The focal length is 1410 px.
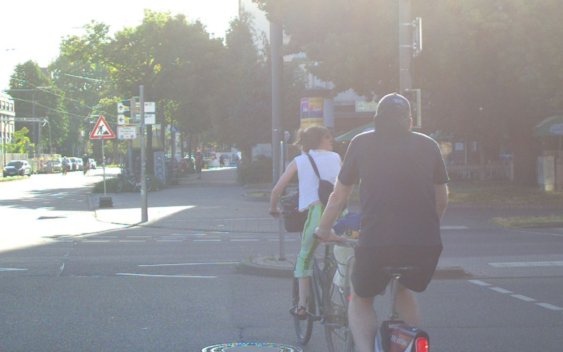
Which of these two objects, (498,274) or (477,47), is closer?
(498,274)

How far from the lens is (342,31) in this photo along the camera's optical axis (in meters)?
37.7

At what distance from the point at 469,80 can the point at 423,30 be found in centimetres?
181

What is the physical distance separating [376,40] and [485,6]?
3.29 metres

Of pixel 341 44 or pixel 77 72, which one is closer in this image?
pixel 341 44

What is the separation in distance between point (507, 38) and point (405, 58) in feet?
10.3

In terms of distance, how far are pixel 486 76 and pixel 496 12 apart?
12.2ft

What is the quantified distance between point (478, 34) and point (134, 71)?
38.6 metres

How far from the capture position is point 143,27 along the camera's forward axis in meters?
69.0

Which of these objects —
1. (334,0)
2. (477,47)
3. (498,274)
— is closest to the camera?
(498,274)

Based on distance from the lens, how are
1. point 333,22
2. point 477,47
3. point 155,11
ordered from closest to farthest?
point 477,47 → point 333,22 → point 155,11

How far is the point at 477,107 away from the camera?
1584 inches

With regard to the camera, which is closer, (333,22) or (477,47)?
(477,47)

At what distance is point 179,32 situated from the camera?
66863mm

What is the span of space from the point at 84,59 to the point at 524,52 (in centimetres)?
3857

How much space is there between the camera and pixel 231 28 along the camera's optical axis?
7637 centimetres

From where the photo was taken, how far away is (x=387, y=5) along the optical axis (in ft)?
132

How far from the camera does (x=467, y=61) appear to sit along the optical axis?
3673 centimetres

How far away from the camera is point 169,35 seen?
67.7m

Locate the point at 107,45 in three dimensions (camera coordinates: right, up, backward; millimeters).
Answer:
(-8661, 6490, -70261)

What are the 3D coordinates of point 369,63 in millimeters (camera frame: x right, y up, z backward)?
(2348, 2974, -37415)

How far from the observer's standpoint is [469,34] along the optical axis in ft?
119

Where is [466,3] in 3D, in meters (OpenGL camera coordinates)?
(4.78, 4.43, -36.38)
